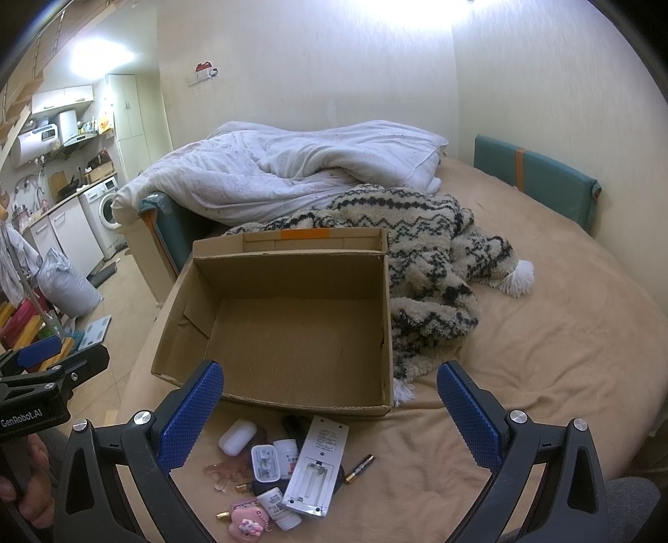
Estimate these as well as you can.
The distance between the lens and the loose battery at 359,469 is 231 millimetres.
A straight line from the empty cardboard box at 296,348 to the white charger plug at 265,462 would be 175 millimetres long.
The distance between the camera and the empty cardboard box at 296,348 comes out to 361 millimetres.
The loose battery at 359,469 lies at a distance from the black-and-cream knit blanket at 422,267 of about 294 millimetres.
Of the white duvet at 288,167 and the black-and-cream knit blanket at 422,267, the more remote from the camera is the white duvet.
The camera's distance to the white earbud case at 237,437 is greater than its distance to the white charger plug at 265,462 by 38 millimetres.
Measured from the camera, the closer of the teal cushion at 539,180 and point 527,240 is point 527,240.
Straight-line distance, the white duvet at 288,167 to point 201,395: 845 millimetres.
